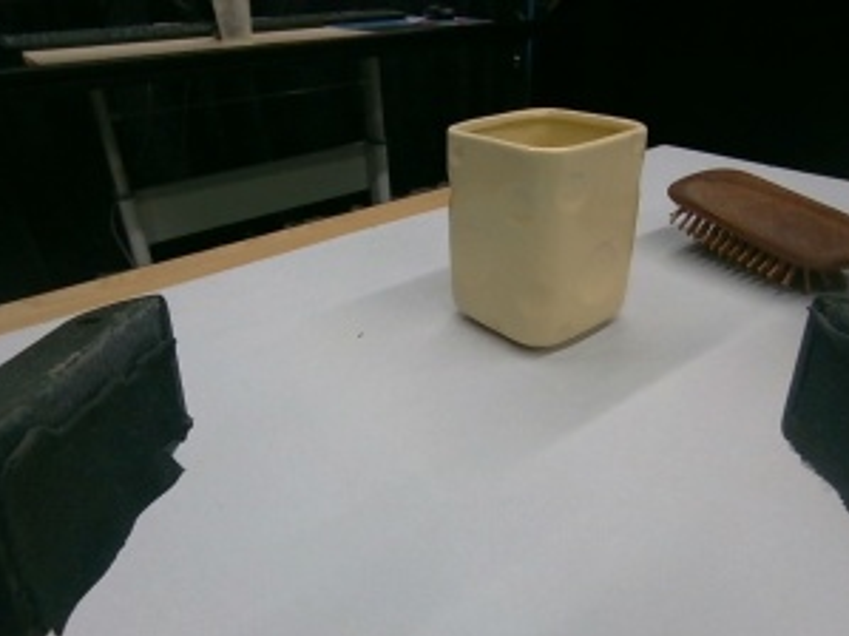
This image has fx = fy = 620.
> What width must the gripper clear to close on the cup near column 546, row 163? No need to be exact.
approx. 98 millimeters
